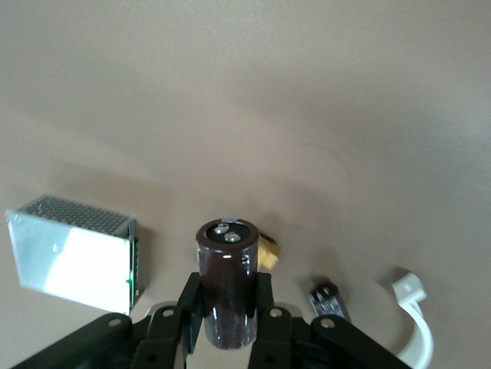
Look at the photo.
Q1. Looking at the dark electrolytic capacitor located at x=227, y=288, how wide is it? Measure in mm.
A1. 27 mm

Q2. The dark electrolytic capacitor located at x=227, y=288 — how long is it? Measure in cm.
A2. 6.4 cm

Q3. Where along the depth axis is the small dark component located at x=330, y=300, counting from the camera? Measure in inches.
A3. 11.3 in

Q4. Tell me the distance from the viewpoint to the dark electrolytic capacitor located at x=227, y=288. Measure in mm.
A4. 134 mm

